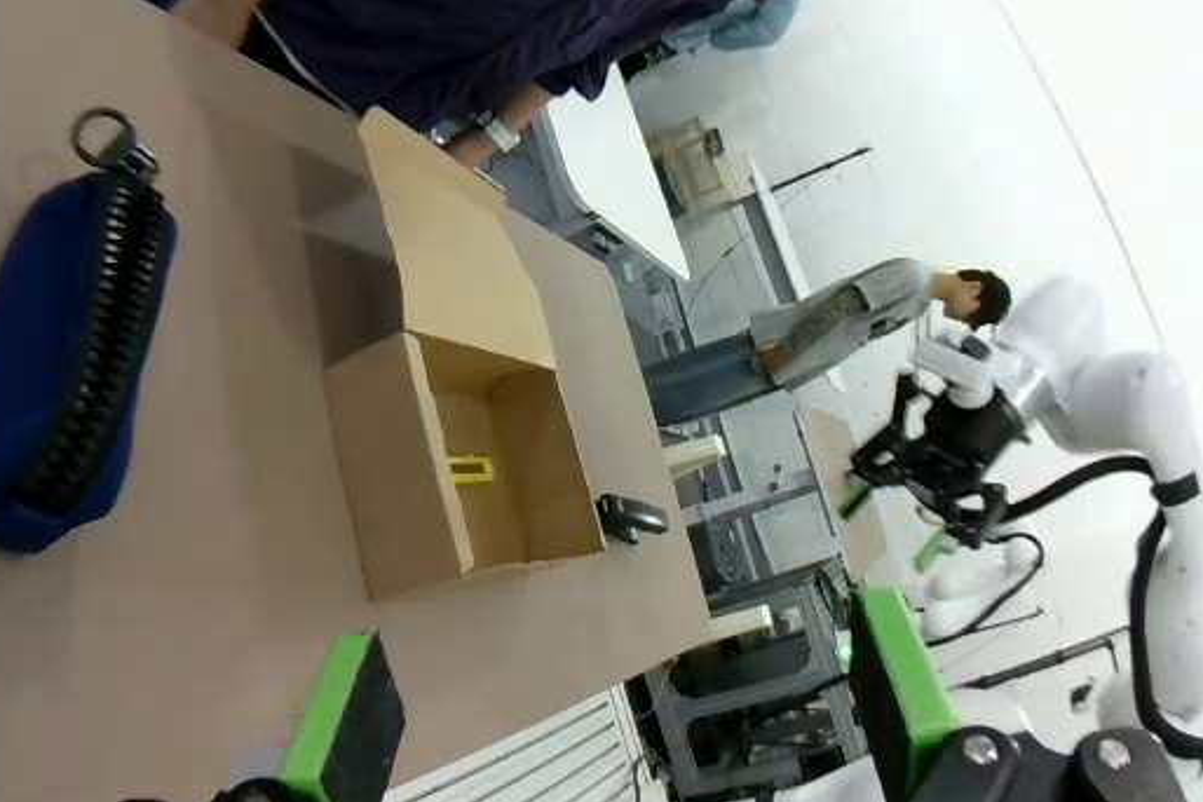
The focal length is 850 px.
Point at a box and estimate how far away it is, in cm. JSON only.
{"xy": [395, 425], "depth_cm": 59.9}
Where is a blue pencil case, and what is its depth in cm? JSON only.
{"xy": [29, 449], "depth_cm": 32.5}
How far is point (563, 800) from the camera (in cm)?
93.7
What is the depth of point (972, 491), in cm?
70.7
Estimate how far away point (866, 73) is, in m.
4.114
